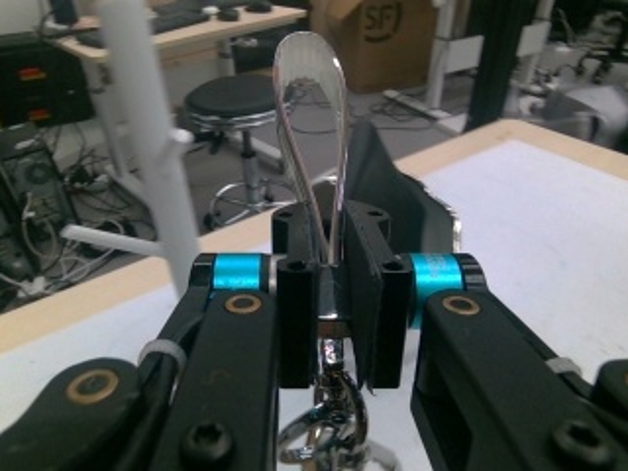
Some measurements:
### How far back from the lens is point (397,309)?
83 millimetres

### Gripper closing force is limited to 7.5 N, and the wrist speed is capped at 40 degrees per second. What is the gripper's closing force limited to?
The gripper's closing force is limited to 7.5 N.

### please estimate depth for point (93,38)
1275 millimetres

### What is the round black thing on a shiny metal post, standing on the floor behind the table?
It is a stool with a round black seat.

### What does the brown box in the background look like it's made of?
Cardboard

### Which is nearer to us in this shot, point (542,440) or the spot at (397,193)?
Point (542,440)

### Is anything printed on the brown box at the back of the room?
Yes, it has the letters "SF" printed in dark ink with a curved line around them.

### Tell me how far into the scene point (38,285) sits, measured from the camera.
1318 millimetres

